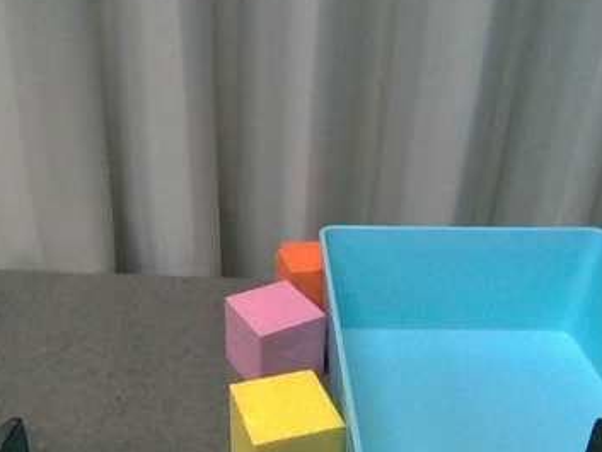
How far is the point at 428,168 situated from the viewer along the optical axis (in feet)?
2.197

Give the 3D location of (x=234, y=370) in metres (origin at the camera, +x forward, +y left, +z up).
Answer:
(0.547, 0.055, -0.119)

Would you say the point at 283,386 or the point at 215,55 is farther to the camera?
the point at 215,55

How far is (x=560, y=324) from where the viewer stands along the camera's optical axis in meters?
0.617

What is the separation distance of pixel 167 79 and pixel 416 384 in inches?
13.34

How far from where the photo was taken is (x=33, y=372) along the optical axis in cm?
53.2

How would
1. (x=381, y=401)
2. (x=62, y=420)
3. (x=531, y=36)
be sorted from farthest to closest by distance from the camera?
(x=531, y=36)
(x=381, y=401)
(x=62, y=420)

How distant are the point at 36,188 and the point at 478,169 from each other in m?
0.428

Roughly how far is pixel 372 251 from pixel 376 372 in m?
0.101

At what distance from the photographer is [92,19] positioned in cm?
61.5

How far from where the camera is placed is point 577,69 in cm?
63.7

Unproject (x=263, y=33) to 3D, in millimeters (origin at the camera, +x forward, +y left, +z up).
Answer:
(636, 36, 175)

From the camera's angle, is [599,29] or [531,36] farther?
[531,36]

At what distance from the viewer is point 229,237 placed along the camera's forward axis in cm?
72.0

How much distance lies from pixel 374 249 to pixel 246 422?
222 mm

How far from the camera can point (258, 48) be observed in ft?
2.106

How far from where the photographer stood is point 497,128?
692 millimetres

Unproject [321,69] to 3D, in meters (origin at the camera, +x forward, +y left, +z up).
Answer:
(0.619, -0.017, 0.138)

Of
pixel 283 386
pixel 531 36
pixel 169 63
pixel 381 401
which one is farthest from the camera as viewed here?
pixel 531 36

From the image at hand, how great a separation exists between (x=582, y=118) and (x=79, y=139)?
1.510 ft

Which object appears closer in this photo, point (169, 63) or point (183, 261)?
point (169, 63)

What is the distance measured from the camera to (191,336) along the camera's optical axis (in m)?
0.588

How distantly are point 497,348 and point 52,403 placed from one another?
0.372 meters
